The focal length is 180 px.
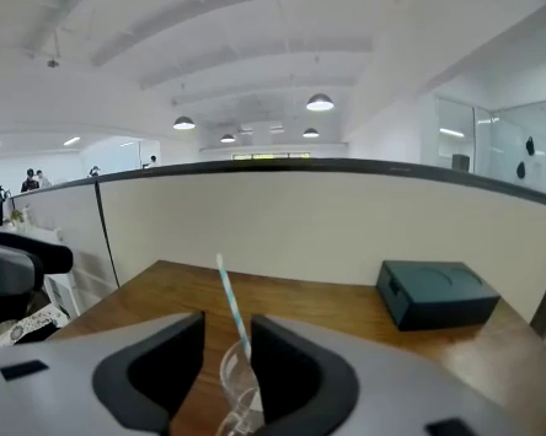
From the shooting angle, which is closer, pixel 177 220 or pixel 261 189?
pixel 261 189

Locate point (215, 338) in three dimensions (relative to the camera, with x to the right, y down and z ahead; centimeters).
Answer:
(-8.5, 19.7, 25.8)

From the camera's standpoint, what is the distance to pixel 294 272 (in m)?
0.444

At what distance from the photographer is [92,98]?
232.1 centimetres

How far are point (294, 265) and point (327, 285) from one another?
0.298ft

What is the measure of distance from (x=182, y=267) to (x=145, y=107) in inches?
205.54

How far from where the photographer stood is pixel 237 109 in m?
5.049

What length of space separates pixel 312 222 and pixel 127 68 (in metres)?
4.967

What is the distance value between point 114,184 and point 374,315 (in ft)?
2.553

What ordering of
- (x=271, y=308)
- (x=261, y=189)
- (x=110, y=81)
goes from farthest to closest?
(x=110, y=81)
(x=261, y=189)
(x=271, y=308)

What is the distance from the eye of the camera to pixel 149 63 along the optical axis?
265.8 centimetres

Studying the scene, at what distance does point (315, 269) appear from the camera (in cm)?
43.6

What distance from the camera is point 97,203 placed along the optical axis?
48.9cm

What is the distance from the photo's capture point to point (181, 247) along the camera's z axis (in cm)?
47.2

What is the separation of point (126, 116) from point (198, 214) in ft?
15.954

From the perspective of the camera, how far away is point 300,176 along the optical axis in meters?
0.395

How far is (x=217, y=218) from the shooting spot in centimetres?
43.8

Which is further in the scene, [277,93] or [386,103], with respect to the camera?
[277,93]

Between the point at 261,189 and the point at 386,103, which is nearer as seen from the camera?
the point at 261,189

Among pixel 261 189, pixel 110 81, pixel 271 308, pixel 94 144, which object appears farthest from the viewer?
pixel 94 144

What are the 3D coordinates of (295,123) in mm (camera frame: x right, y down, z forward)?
(812, -3024, 5713)

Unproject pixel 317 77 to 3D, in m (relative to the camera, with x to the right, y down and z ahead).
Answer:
(1.215, -3.339, 3.948)

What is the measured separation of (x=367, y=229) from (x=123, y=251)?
74.5 centimetres
